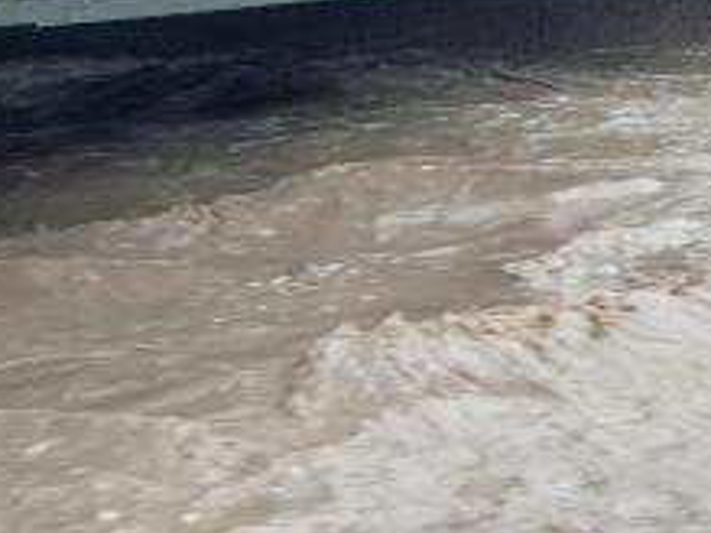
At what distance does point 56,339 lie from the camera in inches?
206

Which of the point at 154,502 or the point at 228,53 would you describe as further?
the point at 228,53

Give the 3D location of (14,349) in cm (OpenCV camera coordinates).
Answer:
(-115, 28, 509)

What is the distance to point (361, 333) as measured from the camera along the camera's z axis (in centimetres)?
520

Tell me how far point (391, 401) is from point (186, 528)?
3.48 feet

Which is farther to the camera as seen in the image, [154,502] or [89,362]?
[89,362]

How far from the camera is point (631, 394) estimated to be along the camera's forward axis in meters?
4.54

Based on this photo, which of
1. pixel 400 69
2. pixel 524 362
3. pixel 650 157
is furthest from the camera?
pixel 400 69

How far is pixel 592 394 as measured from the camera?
4525 millimetres

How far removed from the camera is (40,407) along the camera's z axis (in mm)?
4432

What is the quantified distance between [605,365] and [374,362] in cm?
71

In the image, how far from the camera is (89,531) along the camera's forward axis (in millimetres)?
3526

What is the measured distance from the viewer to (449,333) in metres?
5.14

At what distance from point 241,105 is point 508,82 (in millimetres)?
2663

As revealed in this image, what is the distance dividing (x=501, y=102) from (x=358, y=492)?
8.99 metres

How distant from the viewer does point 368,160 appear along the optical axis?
9386 millimetres

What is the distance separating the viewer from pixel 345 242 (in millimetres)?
6989

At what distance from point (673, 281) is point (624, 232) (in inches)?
46.9

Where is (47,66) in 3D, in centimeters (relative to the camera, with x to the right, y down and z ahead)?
(-314, -203, 1542)

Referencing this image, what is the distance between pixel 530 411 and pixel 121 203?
4.13 meters

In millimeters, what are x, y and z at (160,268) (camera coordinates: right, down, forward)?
(-818, 7, 6389)

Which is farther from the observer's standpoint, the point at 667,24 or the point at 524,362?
the point at 667,24

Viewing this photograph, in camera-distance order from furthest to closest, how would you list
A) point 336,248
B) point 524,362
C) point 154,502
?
point 336,248 > point 524,362 > point 154,502
